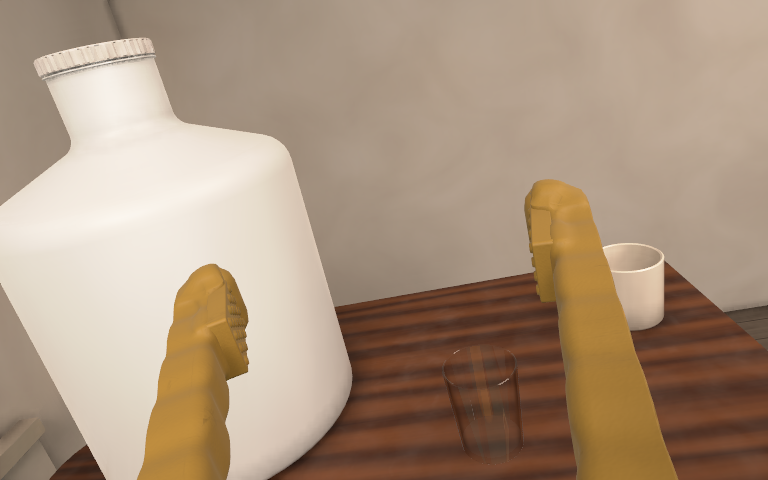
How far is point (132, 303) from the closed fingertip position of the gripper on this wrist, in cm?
38.2

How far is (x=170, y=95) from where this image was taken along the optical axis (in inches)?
78.63

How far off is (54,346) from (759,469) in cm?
66.8

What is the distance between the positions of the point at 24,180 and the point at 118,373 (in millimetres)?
1129

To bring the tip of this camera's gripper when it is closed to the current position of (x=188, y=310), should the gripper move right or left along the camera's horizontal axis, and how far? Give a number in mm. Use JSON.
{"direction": "left", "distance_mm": 57}

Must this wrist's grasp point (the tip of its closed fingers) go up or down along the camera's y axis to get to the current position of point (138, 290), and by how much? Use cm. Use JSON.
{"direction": "down", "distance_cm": 4.1}

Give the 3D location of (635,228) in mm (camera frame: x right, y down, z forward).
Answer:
(1030, -47, 2109)

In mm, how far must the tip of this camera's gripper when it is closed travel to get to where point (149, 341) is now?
396

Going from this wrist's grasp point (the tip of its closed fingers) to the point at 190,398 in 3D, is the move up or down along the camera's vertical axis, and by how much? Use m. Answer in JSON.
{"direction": "down", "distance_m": 0.028}

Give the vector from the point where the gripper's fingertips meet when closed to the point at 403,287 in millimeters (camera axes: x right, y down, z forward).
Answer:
(86, 203, 2082)

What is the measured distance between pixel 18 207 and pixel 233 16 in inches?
63.50

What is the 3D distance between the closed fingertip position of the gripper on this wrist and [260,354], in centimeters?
40.6

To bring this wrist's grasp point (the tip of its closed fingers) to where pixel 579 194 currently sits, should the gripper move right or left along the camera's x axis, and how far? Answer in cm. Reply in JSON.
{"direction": "right", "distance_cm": 5.8}

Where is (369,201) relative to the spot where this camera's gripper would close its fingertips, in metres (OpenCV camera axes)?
(-0.059, -0.164, 1.945)

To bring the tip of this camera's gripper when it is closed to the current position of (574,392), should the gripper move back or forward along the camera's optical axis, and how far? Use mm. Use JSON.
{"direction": "back", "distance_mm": 91}

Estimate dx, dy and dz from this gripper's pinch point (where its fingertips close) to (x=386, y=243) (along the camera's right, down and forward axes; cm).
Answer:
(1.2, 1.0, 201.0)

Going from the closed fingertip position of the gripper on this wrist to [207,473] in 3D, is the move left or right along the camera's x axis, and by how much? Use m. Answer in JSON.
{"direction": "left", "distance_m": 0.029}

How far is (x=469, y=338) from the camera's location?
2.463ft

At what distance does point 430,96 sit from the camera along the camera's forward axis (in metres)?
1.95

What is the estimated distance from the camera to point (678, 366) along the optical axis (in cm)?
60.3
